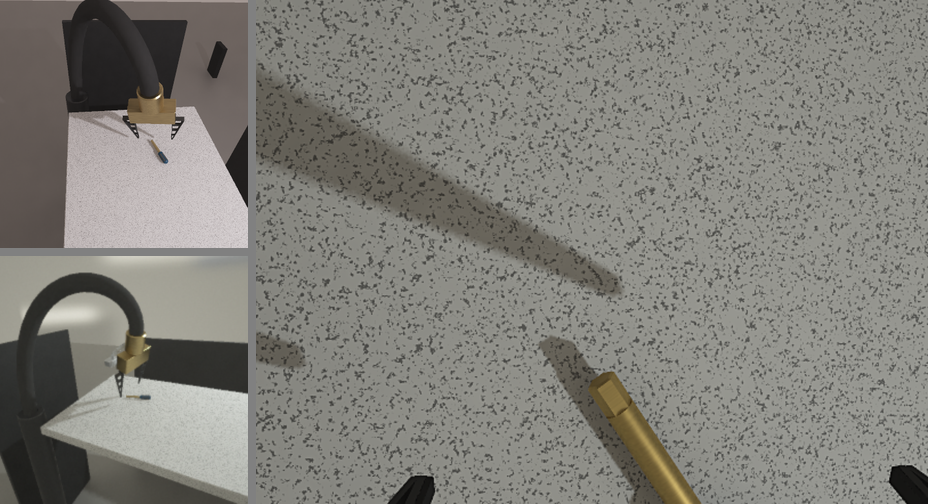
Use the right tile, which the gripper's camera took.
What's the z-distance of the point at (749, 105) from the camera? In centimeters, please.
15.8 cm.

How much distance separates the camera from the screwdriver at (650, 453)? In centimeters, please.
13.7 cm.

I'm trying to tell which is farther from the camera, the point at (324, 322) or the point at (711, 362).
The point at (711, 362).

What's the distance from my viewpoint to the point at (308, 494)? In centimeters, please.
13.3 cm.

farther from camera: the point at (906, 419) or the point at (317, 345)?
The point at (906, 419).

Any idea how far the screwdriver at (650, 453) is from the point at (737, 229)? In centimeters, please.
7.3 cm.

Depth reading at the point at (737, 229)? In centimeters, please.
15.7 cm.

